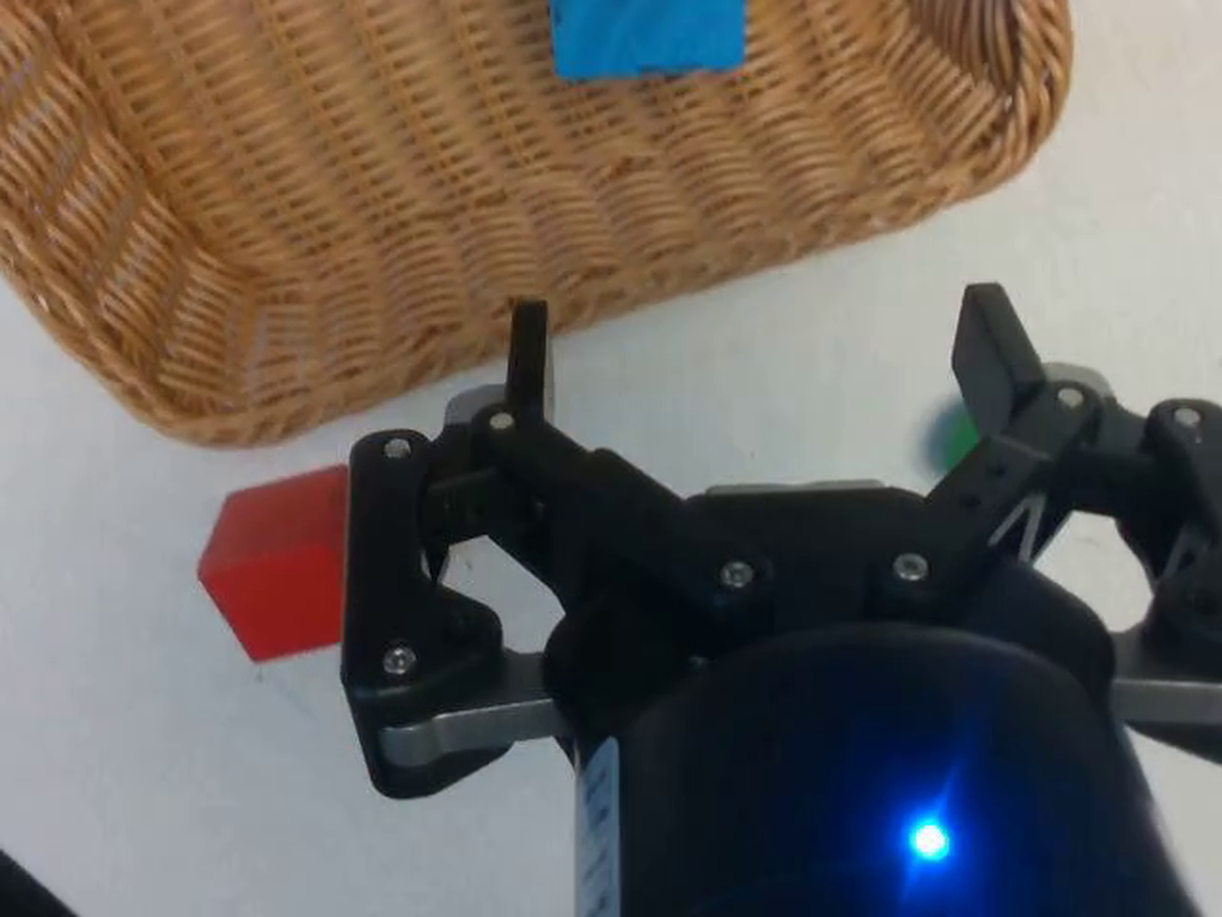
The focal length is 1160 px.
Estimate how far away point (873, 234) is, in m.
0.336
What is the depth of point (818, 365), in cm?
43.1
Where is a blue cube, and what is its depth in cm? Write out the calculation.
Pixel: (646, 33)
Edge pixels: (552, 41), (747, 41)
Span in pixels = 747 − 552 = 195 px
True span ≈ 5.0 cm
Depth = focal length × true span ÷ span in pixels = 1160 × 5.0 ÷ 195 = 29.7 cm
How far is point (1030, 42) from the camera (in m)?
0.307
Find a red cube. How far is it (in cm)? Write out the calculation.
Pixel: (279, 558)
Edge pixels: (272, 482), (272, 658)
Span in pixels = 658 − 482 = 176 px
True span ≈ 6.7 cm
Depth = focal length × true span ÷ span in pixels = 1160 × 6.7 ÷ 176 = 44.2 cm
